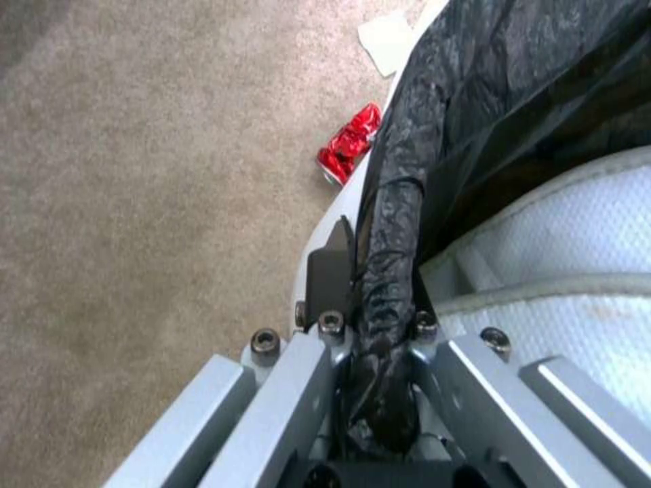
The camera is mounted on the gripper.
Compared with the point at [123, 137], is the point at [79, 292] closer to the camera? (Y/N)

Y

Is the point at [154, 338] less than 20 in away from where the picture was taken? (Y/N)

Y

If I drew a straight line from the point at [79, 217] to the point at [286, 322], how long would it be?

10.7 in

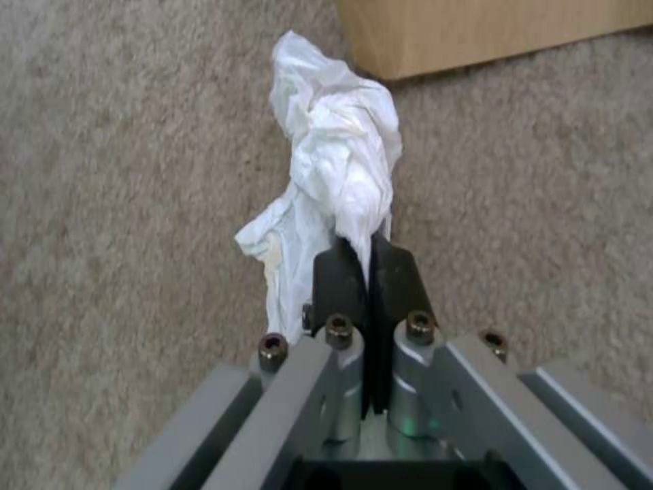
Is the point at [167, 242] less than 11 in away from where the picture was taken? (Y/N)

Y

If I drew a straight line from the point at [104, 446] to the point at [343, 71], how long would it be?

6.0 in

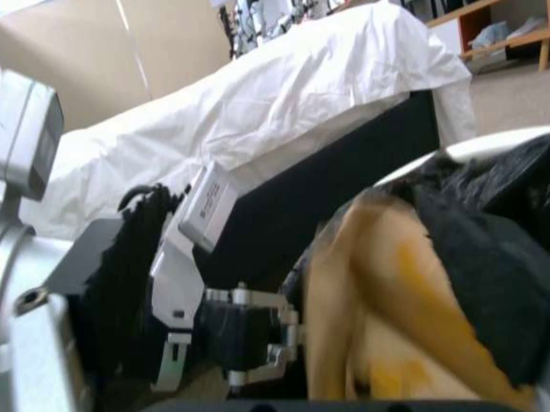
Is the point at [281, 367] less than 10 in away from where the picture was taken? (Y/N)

Y

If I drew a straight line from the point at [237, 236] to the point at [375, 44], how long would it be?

19.9 in

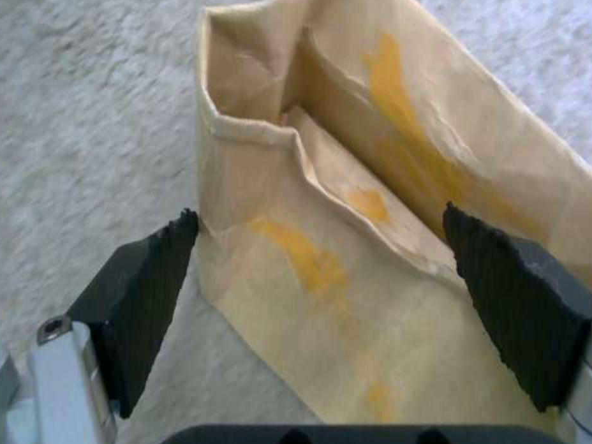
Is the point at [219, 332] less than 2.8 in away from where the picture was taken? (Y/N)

N

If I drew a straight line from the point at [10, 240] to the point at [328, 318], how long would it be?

5.7 in

